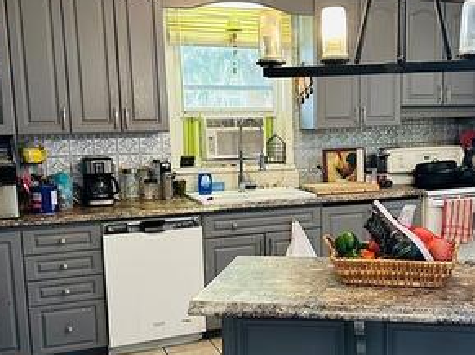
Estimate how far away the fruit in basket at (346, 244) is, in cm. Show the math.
Endpoints: (333, 244), (362, 244)
Real size ≈ 10.3 cm
Size in pixels = 362 - 333 = 29 px
Focal length ≈ 570 px
Distance from the camera = focal length * real size / size in pixels = 570 * 10.3 / 29 = 202.4 cm
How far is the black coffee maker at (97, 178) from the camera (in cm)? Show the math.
Endpoints: (99, 156), (99, 205)
Real size ≈ 34.3 cm
Size in pixels = 205 - 156 = 49 px
Distance from the camera = focal length * real size / size in pixels = 570 * 34.3 / 49 = 399.0 cm
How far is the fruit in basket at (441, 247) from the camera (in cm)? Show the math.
Endpoints: (428, 248), (454, 248)
Real size ≈ 9.0 cm
Size in pixels = 454 - 428 = 26 px
Distance from the camera = focal length * real size / size in pixels = 570 * 9.0 / 26 = 197.3 cm
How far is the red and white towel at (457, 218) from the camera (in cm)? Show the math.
Endpoints: (458, 197), (458, 245)
Real size ≈ 38.1 cm
Size in pixels = 245 - 197 = 48 px
Distance from the camera = focal length * real size / size in pixels = 570 * 38.1 / 48 = 452.4 cm
